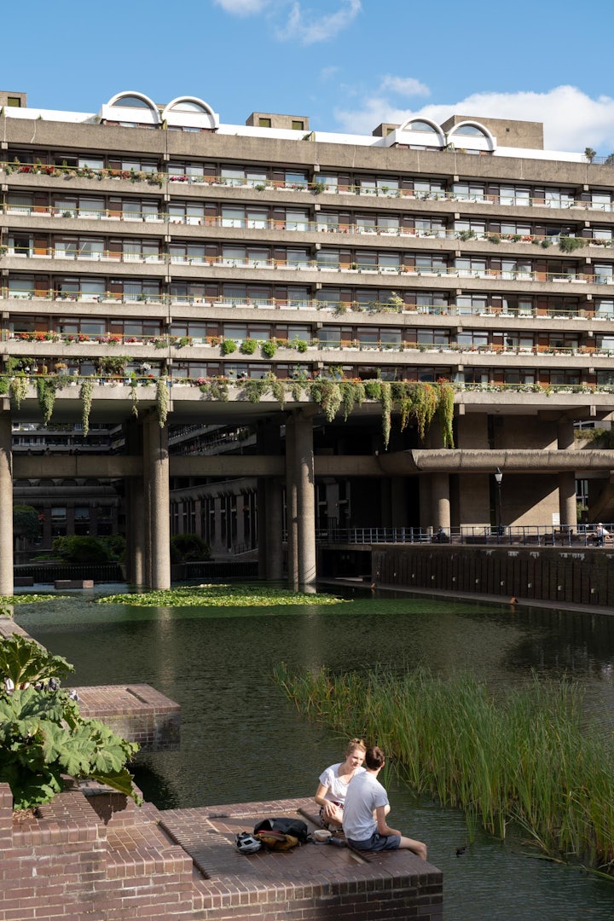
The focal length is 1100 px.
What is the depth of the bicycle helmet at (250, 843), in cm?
1053.1
